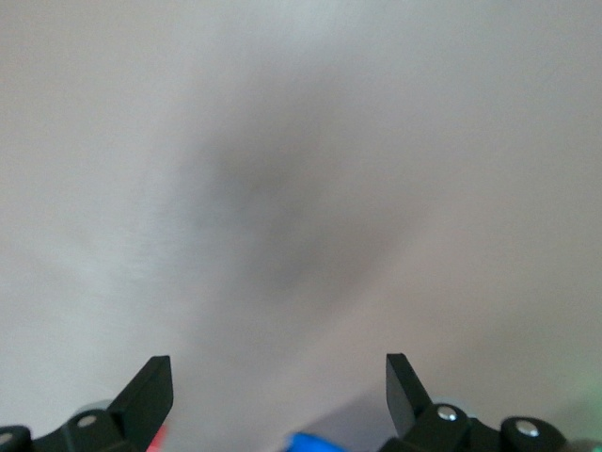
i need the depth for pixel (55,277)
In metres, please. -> About 0.414 metres.
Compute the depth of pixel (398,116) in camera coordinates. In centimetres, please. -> The depth is 33.3 centimetres.
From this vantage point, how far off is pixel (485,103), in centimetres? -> Maybe 32.9 centimetres.
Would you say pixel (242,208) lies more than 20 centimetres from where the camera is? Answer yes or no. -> yes
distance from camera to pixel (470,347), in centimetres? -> 48.0 centimetres from the camera.
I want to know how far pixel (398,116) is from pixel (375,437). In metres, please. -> About 0.496 metres.
